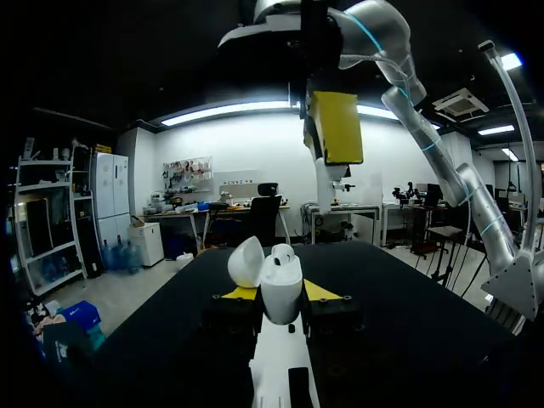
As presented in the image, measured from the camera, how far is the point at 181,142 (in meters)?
3.028

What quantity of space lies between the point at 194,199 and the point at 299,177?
201.2 centimetres

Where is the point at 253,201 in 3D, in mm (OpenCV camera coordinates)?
(-364, -155, 2103)

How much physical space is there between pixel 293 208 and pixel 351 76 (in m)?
2.698

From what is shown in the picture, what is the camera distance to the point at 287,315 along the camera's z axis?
96 millimetres

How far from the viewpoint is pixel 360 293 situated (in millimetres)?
342

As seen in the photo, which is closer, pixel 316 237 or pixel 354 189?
pixel 316 237

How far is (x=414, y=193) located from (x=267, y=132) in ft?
9.742

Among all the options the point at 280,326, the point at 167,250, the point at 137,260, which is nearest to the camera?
the point at 280,326

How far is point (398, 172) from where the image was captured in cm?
312.2

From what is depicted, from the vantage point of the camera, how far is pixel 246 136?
3053 millimetres

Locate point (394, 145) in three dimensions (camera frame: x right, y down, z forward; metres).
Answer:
(2.344, -1.453, 3.091)

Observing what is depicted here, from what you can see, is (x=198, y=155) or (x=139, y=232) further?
(x=198, y=155)

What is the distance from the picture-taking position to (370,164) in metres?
3.118

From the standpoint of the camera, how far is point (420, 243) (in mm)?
2355

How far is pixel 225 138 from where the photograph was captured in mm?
3047

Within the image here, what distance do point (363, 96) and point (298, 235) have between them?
113.46 inches

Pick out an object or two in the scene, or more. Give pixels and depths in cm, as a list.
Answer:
- case (280,293): 8.8 cm
